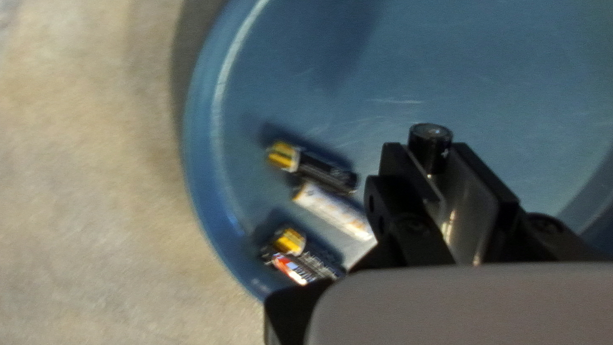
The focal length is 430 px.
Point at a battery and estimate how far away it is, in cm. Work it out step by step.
Pixel: (429, 140)
Edges: (408, 141), (448, 153)
Apparent size = √((448 − 408)² + (153 − 141)²) = 42 px
Real size ≈ 1.3 cm
Distance from the camera = focal length × real size ÷ apparent size = 430 × 1.3 ÷ 42 = 13.3 cm
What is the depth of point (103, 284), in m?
0.28
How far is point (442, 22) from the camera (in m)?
0.20
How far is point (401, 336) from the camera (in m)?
0.07
